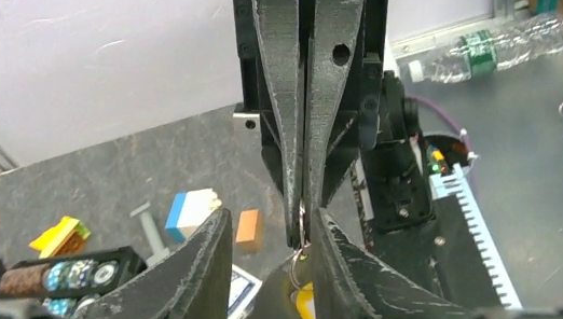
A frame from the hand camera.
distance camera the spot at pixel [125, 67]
I'd say 84.5cm.
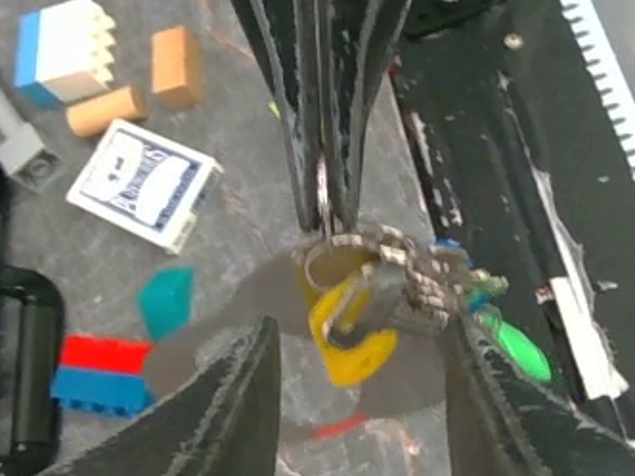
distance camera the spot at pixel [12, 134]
I'd say 59.5cm.
